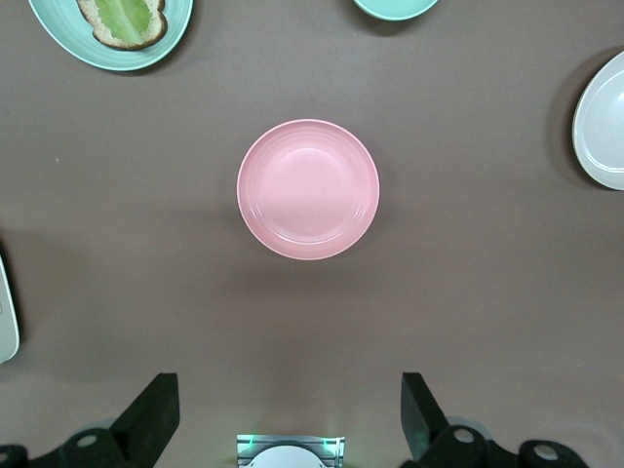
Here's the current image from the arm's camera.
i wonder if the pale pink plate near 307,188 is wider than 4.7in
yes

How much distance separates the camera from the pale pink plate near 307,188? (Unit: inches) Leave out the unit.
21.6

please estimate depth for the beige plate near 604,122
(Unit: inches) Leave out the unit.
20.4

